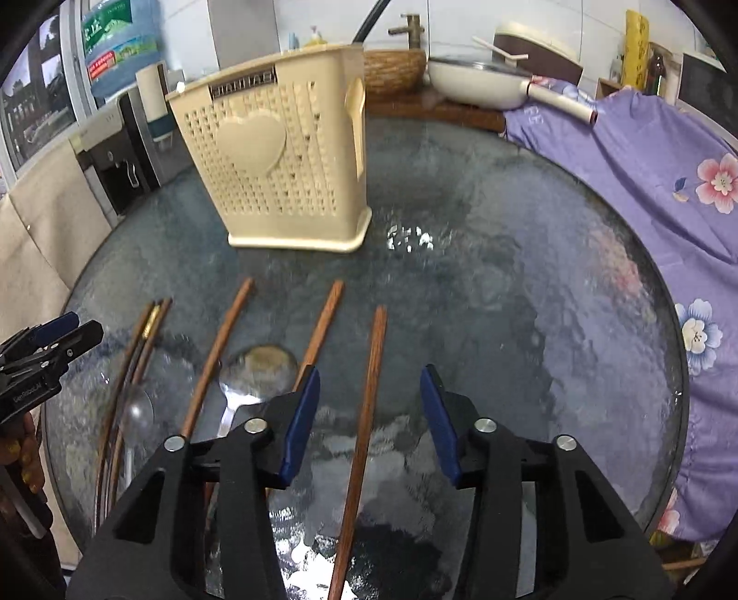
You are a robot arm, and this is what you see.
The spot at pixel (x=308, y=212) is more remote from the camera than the spot at pixel (x=529, y=450) by fourteen centimetres.
The estimated depth of the spot at pixel (x=156, y=150) from the camera is fifty-eight centimetres.
The spot at pixel (x=402, y=211) lies at a distance from the spot at pixel (x=252, y=405) of about twenty-one centimetres.
